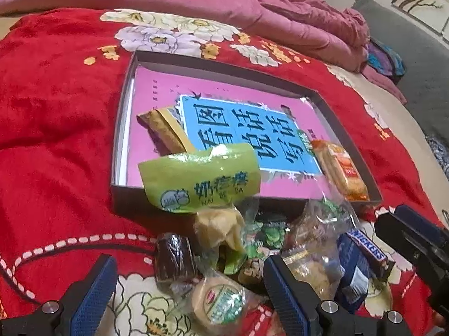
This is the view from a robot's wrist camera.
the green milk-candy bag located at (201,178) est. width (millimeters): 39
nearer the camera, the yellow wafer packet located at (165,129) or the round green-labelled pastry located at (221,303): round green-labelled pastry
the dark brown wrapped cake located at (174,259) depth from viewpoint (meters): 0.151
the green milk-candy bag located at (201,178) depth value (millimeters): 155
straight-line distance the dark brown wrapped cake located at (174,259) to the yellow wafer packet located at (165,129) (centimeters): 11.3
